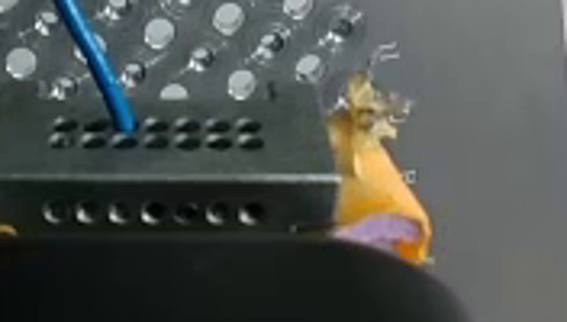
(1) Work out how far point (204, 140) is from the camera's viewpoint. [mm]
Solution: 121 millimetres
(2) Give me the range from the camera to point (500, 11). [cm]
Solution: 28.0 centimetres
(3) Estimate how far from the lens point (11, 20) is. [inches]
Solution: 10.1 inches
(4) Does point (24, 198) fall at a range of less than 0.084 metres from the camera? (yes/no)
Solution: no
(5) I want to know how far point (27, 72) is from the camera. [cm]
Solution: 26.4 centimetres
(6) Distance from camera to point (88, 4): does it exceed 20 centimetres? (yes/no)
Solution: yes
